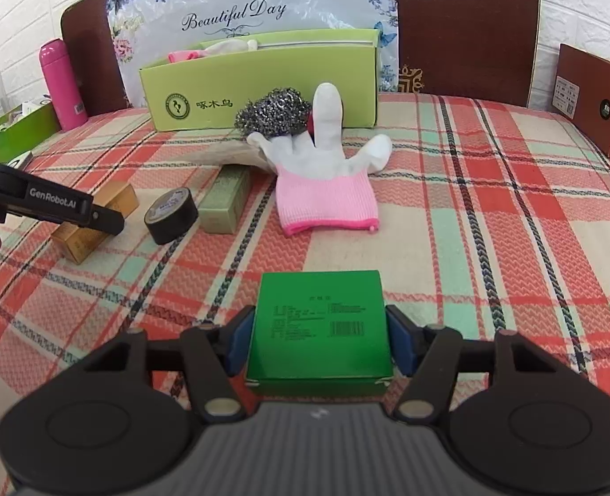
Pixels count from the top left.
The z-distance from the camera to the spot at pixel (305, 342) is 12.1 centimetres.
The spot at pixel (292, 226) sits 20.3 centimetres from the camera.
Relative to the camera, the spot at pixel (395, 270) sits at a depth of 18.7 centimetres.
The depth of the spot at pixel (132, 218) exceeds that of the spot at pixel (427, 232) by 3.9 centimetres.
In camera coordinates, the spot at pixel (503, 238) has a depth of 19.4 centimetres.
